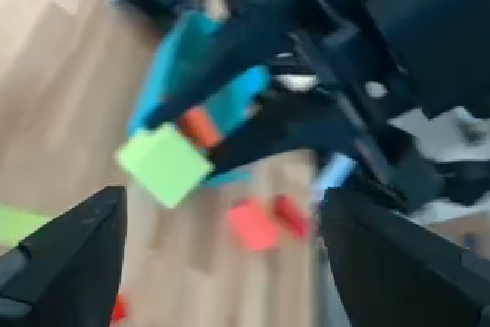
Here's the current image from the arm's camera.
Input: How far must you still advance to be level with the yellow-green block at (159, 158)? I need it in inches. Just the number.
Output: 2.6
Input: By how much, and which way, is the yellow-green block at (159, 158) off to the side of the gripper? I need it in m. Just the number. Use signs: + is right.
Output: -0.022
